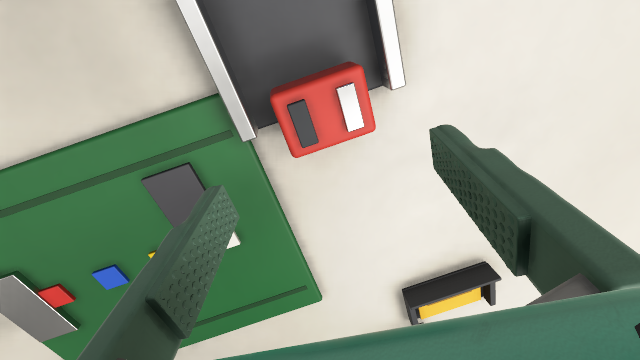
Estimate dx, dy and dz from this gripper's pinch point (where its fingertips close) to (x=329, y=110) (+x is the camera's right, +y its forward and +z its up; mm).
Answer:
(3, 40, 43)

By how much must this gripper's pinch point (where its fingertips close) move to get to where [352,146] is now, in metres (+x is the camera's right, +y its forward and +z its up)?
(0.025, 0.102, 0.027)

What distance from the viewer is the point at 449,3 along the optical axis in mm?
208

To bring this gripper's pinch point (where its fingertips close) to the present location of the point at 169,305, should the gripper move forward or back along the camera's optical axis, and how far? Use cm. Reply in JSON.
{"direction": "back", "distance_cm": 5.4}

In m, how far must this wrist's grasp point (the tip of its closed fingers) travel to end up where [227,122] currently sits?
0.110

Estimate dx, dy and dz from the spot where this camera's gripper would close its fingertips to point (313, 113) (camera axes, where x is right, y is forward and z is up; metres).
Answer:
(-0.007, 0.039, 0.041)

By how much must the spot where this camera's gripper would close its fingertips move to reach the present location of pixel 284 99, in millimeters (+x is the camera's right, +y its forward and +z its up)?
(-25, 33, 48)

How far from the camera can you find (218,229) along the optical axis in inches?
5.22

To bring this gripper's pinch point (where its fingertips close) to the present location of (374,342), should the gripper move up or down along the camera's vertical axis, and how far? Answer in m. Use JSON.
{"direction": "down", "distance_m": 0.026}

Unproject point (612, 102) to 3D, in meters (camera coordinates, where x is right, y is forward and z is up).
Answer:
(0.269, 0.265, 0.071)

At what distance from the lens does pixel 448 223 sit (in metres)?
0.304

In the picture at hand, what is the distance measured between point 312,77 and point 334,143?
1.78 inches

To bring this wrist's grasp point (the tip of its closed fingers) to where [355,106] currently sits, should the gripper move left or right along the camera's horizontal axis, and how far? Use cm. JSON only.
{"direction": "right", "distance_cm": 1.9}

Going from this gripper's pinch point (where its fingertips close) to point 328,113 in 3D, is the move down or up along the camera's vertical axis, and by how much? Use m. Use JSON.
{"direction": "up", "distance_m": 0.041}

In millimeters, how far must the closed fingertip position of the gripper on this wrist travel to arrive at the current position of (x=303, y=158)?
104

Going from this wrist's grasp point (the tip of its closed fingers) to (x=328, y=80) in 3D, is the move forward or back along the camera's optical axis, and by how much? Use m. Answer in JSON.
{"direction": "forward", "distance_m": 0.031}

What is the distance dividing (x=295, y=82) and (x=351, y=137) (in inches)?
2.05

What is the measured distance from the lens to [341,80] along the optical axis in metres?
0.178

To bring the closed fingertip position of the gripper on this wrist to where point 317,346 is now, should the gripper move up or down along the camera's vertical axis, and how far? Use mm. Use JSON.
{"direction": "down", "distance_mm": 28}

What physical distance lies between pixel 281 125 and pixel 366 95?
0.058m
